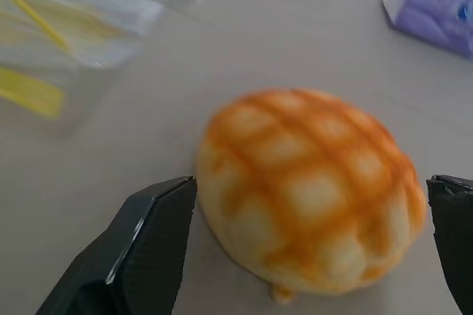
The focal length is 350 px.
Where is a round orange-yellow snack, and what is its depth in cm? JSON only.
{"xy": [311, 193], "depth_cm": 11.3}
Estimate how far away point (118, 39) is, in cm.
20.3
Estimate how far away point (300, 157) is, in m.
0.120
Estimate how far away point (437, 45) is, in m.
0.346
